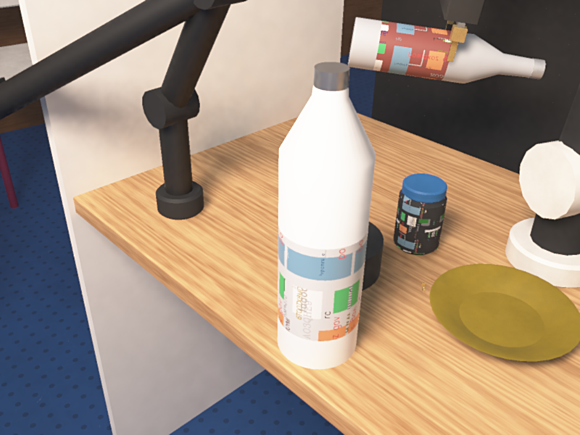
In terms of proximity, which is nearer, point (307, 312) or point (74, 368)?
point (307, 312)

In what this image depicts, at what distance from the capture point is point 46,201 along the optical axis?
7.173 feet

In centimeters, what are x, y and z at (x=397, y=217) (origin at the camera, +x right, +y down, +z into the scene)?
(14.5, 0.0, 79.7)

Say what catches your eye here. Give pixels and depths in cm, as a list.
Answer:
- plate (505, 312): 70.2 cm
- bottle (323, 224): 52.9 cm
- jar (420, 214): 76.4 cm

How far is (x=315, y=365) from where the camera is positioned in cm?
62.3

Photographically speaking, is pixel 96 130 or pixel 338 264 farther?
pixel 96 130

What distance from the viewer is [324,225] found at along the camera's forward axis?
0.530m

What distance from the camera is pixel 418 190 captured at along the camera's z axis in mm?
757

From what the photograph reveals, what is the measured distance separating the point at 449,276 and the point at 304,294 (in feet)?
0.797

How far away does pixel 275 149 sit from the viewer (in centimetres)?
107.8

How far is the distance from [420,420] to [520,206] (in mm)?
471

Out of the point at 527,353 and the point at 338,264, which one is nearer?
the point at 338,264

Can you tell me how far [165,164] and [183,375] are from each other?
2.020 feet

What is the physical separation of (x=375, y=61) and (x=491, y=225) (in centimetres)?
30.8

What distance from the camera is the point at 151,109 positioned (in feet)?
2.604

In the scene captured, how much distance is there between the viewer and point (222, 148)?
1079 mm

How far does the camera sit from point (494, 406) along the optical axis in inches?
23.15

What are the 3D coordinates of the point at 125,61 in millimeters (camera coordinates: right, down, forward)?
(-248, -234, 891)
